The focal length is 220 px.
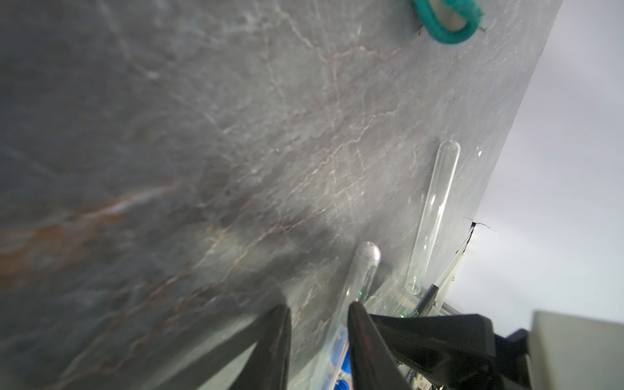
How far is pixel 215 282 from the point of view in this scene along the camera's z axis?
0.066 meters

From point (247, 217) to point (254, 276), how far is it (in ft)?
0.077

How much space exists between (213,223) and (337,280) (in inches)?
3.26

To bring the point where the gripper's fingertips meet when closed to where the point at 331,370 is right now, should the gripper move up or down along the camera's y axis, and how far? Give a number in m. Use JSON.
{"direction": "down", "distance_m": 0.061}

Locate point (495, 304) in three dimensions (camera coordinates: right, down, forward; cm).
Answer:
(47.4, 27.5, 57.4)

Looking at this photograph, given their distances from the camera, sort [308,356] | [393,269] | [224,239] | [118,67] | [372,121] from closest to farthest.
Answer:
[118,67], [224,239], [372,121], [308,356], [393,269]

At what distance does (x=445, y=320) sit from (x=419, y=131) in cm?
11.9

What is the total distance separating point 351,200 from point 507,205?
53.0cm

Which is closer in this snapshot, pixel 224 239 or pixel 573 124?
pixel 224 239

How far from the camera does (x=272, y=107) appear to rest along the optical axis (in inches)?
2.33

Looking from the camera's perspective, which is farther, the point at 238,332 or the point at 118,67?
the point at 238,332

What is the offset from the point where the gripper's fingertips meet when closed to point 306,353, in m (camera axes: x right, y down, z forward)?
(-0.004, 0.036, 0.031)

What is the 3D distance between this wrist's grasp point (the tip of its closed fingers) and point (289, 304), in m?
0.012

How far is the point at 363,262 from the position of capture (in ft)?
0.417

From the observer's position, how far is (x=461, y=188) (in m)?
0.263

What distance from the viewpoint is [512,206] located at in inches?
17.97

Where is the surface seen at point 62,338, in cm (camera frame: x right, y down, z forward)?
(-5.2, 2.8, 4.5)

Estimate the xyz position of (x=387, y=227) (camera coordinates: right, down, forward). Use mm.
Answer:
(48, 22, 144)

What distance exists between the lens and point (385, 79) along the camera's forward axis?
3.48 inches

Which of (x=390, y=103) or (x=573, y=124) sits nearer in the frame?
(x=390, y=103)

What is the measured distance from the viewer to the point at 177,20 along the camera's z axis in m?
0.041

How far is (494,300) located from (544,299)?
4.07 inches

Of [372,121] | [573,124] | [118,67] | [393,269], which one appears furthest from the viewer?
[573,124]

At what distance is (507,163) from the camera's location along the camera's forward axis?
16.88 inches

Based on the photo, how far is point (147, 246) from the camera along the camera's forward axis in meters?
0.050

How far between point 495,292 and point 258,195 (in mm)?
732

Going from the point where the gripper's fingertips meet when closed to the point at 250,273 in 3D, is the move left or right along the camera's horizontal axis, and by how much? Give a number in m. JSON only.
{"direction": "left", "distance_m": 0.022}
